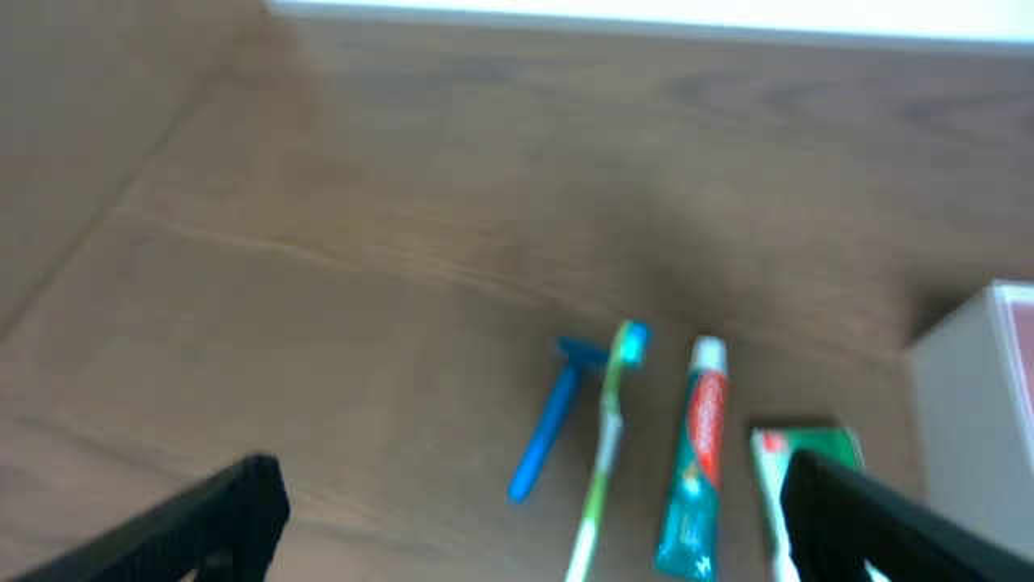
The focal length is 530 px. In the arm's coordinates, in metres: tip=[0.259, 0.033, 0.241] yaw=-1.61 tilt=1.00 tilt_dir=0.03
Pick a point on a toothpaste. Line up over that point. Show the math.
Toothpaste: at (687, 548)
Going straight down, the gripper lands at: (560, 564)
Gap right in the image ≈ 0.074 m
Gap up in the image ≈ 0.008 m
Image right, in the arm's axes = (cos(yaw), sin(yaw)) = (cos(-1.61), sin(-1.61)) = (-0.039, -0.999)
Image up, in the arm's axes = (-sin(yaw), cos(yaw)) = (0.999, -0.039)
Move = gap right · image right + gap up · image up = 0.074 · (-0.039, -0.999) + 0.008 · (0.999, -0.039) = (0.005, -0.074) m
Target = tip + move = (0.259, 0.033) + (0.005, -0.074) = (0.264, -0.041) m
Length of the move = √(0.005² + (-0.074)²) = 0.074 m
Lined up before the move (within 0.02 m)? 0.074 ≥ 0.02, so no
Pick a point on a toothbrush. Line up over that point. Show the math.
Toothbrush: at (634, 332)
Going straight down, the gripper lands at: (560, 564)
Gap right in the image ≈ 0.056 m
Gap up in the image ≈ 0.146 m
Image right, in the arm's axes = (cos(yaw), sin(yaw)) = (cos(-1.61), sin(-1.61)) = (-0.039, -0.999)
Image up, in the arm's axes = (-sin(yaw), cos(yaw)) = (0.999, -0.039)
Move = gap right · image right + gap up · image up = 0.056 · (-0.039, -0.999) + 0.146 · (0.999, -0.039) = (0.144, -0.062) m
Target = tip + move = (0.259, 0.033) + (0.144, -0.062) = (0.403, -0.029) m
Length of the move = √(0.144² + (-0.062)²) = 0.157 m
Lined up before the move (within 0.02 m)? 0.157 ≥ 0.02, so no
